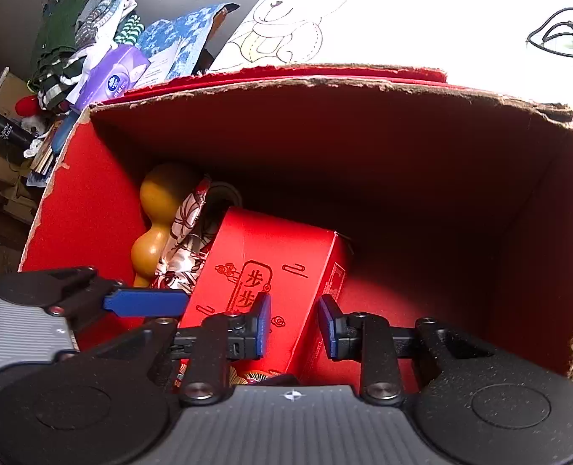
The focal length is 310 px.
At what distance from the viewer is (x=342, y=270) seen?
19.4 centimetres

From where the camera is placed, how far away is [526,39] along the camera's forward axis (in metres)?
0.201

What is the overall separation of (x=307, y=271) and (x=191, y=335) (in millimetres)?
94

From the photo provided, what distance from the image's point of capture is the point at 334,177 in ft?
0.584

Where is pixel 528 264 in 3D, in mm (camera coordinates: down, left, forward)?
(15, -105, 106)

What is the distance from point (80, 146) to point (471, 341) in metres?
0.262

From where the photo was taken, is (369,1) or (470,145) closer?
(470,145)

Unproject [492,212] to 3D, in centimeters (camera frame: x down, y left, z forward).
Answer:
(-1.0, -11.0, 14.3)

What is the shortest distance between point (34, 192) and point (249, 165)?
117.7 cm

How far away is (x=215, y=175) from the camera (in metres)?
0.244

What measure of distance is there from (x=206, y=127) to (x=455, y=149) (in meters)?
0.130

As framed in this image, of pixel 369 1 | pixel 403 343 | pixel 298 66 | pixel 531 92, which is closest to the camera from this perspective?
pixel 403 343

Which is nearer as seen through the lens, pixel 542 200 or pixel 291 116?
pixel 542 200

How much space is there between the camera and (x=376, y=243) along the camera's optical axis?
8.15 inches

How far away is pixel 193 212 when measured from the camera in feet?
0.659

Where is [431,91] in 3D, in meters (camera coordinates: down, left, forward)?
(-0.047, -0.048, 0.089)

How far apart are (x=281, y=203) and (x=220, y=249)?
6.4 centimetres

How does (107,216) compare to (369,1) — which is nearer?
(107,216)

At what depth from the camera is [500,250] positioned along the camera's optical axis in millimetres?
161

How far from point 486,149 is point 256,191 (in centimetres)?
17.4

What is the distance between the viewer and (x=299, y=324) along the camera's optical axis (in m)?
0.166

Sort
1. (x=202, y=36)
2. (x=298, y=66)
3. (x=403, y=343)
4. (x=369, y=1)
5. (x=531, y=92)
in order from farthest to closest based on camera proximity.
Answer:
(x=202, y=36), (x=369, y=1), (x=531, y=92), (x=298, y=66), (x=403, y=343)

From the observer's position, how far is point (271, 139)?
0.159 meters
